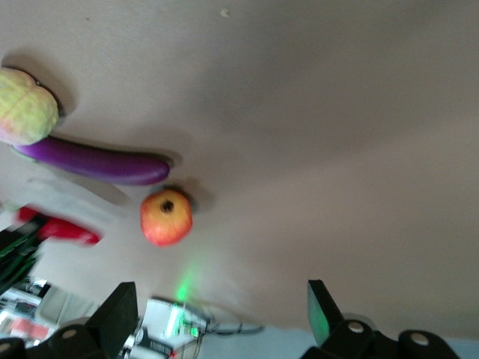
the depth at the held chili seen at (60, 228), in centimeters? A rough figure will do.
The held chili seen at (60, 228) sits about 50 cm away.
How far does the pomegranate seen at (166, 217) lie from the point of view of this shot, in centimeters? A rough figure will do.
Its depth is about 38 cm.
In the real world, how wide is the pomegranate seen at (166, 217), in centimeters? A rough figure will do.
I'd put it at 7 cm.
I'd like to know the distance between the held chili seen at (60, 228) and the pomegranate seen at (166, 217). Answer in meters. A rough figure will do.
Estimated: 0.25 m.
